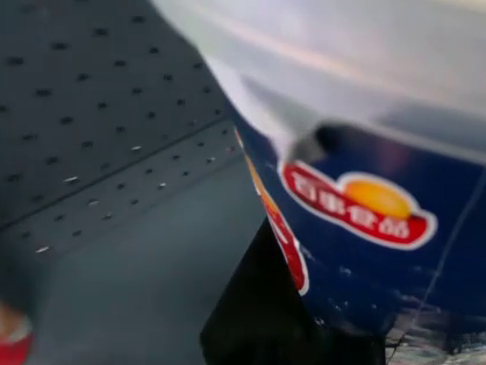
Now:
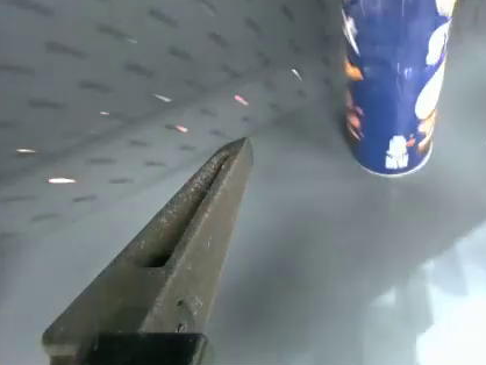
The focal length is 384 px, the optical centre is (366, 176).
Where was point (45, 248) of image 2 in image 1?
[72, 262]
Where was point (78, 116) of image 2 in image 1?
[100, 156]
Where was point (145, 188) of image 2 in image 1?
[148, 211]
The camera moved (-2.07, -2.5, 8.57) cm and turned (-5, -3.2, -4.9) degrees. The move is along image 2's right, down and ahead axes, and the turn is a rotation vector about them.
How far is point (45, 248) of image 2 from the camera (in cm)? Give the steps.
In image 1: (72, 262)
Lens distortion: small
Without the rotation = (72, 262) rotated by (5, 3.2, 4.9) degrees = (104, 202)
Shift in x = 104 - 45 = 59 px
Pixels from centre = 104 - 366 = -262 px
Depth = (focal length · move right - pixels from centre · move ahead) / shift = (384 · (-2.07) - (-262) · 8.57) / 59 = (-794.88 - (-2245.34)) / 59 = 1450.46 / 59 = 24.6 cm
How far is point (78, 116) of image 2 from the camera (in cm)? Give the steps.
In image 1: (100, 156)
Lens distortion: small
Without the rotation = (100, 156) rotated by (5, 3.2, 4.9) degrees = (132, 102)
Shift in x = 132 - 78 = 54 px
Pixels from centre = 132 - 366 = -234 px
Depth = (focal length · move right - pixels from centre · move ahead) / shift = (384 · (-2.07) - (-234) · 8.57) / 54 = (-794.88 - (-2005.38)) / 54 = 1210.5 / 54 = 22.4 cm
